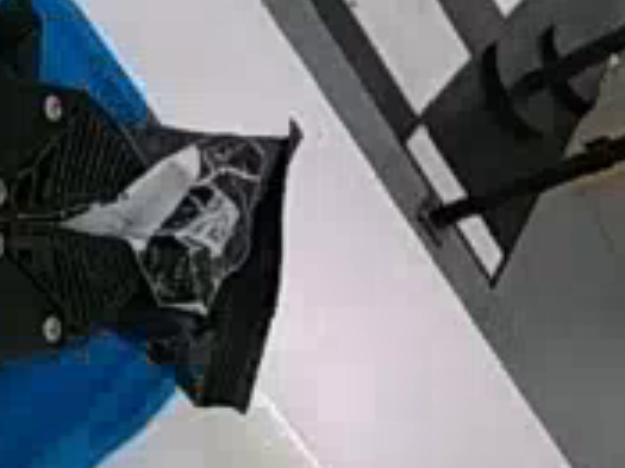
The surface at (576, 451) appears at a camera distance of 7 feet.
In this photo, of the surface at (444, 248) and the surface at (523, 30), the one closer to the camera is the surface at (444, 248).
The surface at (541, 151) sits 8 feet from the camera.
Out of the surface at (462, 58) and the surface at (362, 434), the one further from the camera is the surface at (462, 58).
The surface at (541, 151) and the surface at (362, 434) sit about 7 feet from each other.
